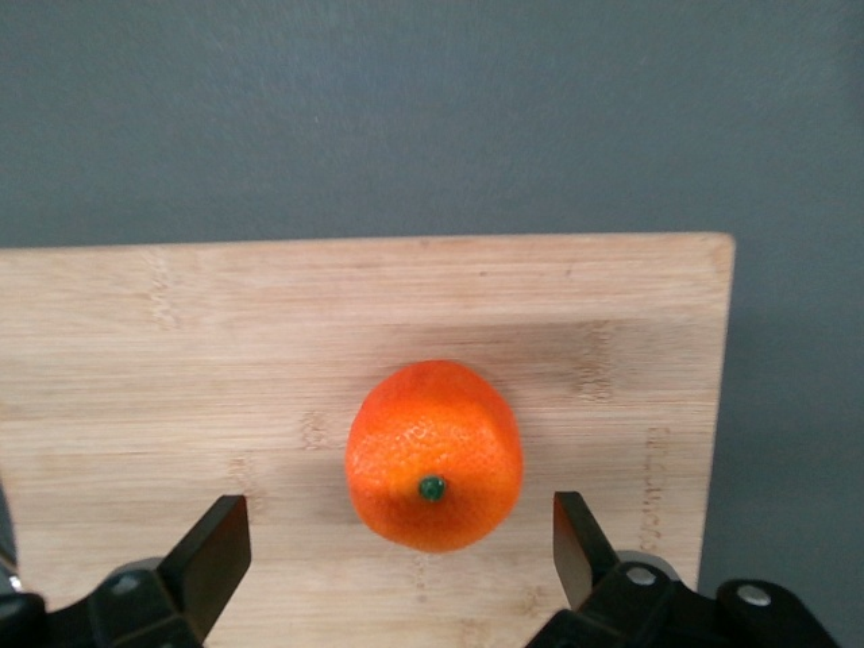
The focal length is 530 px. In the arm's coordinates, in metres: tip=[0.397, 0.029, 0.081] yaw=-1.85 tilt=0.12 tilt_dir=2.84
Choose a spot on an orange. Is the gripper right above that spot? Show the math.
Orange: pixel (434, 452)
Where the gripper would land: (406, 501)
Offset right in the image ≈ 0.010 m
Offset up in the image ≈ 0.017 m
Image right, in the arm's axes = (cos(yaw), sin(yaw)) = (cos(-1.85), sin(-1.85)) = (-0.276, -0.961)
Image up, in the arm's axes = (-sin(yaw), cos(yaw)) = (0.961, -0.276)
Move = offset right * image right + offset up * image up = 0.010 * (-0.276, -0.961) + 0.017 * (0.961, -0.276) = (0.014, -0.014) m
Goal = tip + move = (0.397, 0.029) + (0.014, -0.014) = (0.411, 0.015) m
Length of the move = sqrt(0.014^2 + (-0.014)^2) = 0.01980 m
Lined up (within 0.02 m)? 0.01980 < 0.02, so yes
